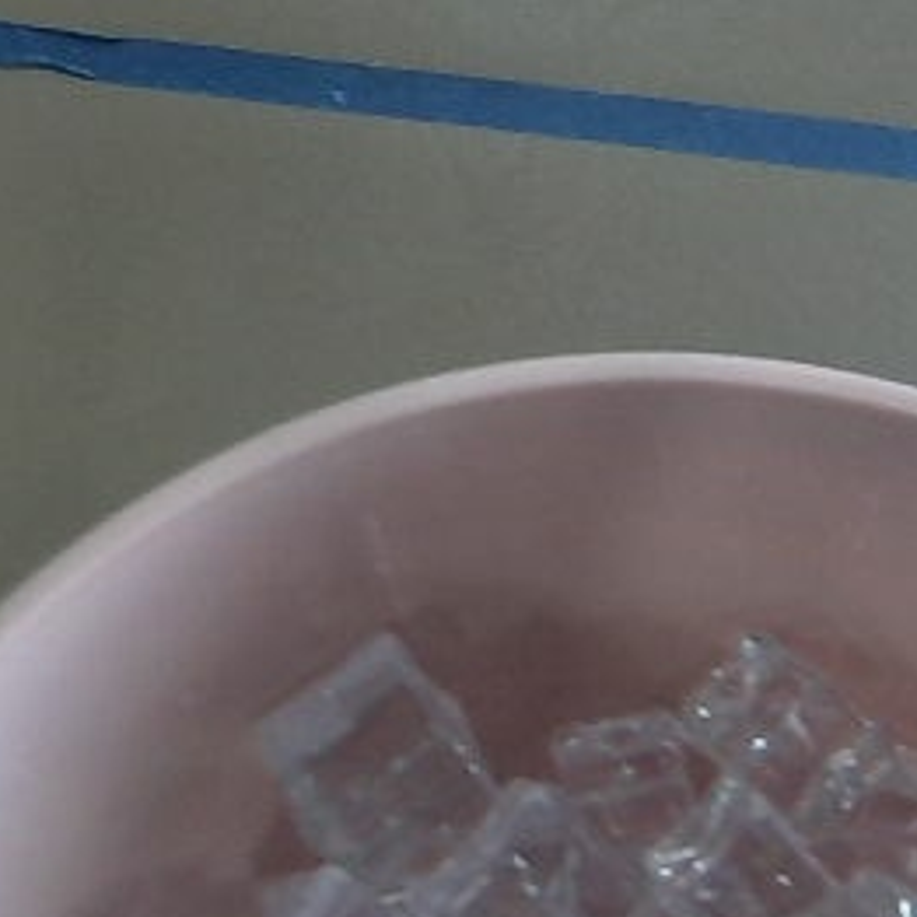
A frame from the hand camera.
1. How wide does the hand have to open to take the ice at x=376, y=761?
2.7cm
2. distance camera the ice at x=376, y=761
21.8cm
